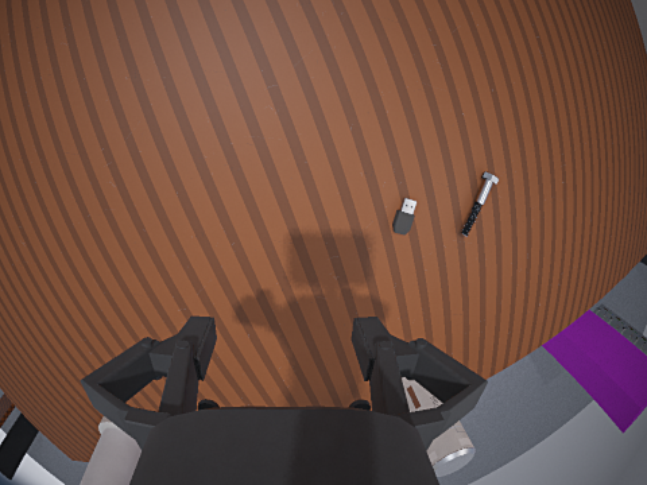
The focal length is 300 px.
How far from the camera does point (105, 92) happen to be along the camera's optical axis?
0.180 metres

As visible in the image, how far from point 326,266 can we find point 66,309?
299 millimetres

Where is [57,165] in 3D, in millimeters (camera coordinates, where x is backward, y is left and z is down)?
(-190, 247, -75)

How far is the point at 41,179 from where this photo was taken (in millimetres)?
190

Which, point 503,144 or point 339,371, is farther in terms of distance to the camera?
point 339,371

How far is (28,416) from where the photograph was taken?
0.967 ft

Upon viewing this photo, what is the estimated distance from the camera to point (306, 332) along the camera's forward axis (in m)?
0.289

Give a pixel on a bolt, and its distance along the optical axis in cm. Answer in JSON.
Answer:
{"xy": [480, 200], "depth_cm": 25.6}

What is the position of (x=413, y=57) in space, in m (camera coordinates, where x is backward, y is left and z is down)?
(-0.214, -0.082, -0.158)

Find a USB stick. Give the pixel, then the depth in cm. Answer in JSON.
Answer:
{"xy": [405, 217], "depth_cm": 25.4}

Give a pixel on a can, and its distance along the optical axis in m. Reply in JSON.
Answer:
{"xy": [449, 443], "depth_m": 0.221}

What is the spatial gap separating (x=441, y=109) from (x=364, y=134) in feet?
0.257

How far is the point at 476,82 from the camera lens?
228 mm

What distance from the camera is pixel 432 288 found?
0.295m

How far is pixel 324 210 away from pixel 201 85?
0.146 meters

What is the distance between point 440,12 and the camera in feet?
0.658

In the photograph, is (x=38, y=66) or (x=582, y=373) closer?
(x=38, y=66)

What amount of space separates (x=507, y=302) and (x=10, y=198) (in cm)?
60.2

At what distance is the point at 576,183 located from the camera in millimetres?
286

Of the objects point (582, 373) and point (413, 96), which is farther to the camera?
point (582, 373)
